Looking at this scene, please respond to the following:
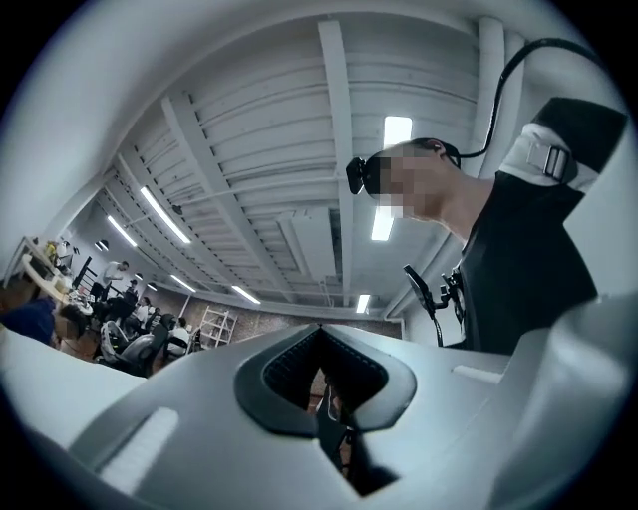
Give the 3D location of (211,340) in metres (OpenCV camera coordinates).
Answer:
(-3.689, 3.046, 4.178)

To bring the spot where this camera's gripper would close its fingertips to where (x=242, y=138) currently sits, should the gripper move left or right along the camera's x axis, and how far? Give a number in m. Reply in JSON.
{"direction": "left", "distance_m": 0.894}

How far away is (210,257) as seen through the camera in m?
3.51

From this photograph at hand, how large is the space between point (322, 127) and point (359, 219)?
4.286ft

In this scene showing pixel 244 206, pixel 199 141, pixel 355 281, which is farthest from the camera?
pixel 355 281

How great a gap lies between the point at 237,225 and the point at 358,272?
2549 mm

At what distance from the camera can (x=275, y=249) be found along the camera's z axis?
3.08 meters

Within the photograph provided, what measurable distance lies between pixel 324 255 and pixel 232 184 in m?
1.81

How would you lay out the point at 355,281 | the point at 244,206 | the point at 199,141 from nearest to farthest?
1. the point at 199,141
2. the point at 244,206
3. the point at 355,281

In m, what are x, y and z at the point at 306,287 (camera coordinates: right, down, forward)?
(-0.327, 1.014, 4.369)

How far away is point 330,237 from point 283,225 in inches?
26.81

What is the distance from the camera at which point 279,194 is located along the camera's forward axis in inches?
79.60

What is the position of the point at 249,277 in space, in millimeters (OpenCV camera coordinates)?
(-2111, 756, 4417)

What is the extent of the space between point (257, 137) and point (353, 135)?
1.07 m

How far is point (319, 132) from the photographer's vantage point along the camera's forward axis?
4.389 ft

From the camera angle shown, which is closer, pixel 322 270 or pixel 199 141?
pixel 199 141

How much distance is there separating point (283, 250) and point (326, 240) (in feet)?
3.96

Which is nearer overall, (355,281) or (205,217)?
(205,217)

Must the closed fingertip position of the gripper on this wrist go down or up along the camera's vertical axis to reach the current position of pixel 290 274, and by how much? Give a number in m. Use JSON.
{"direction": "down", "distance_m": 0.501}

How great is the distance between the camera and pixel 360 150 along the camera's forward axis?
4.705ft

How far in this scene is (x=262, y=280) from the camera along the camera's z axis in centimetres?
443.1

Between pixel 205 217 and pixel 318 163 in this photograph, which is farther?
pixel 205 217

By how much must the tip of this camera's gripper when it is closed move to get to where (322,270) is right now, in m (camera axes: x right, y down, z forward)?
(0.086, 0.279, 2.761)

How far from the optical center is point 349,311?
443.9cm

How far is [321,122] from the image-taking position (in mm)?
1244

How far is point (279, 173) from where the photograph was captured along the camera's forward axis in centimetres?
176.9

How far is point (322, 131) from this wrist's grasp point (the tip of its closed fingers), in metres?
1.80
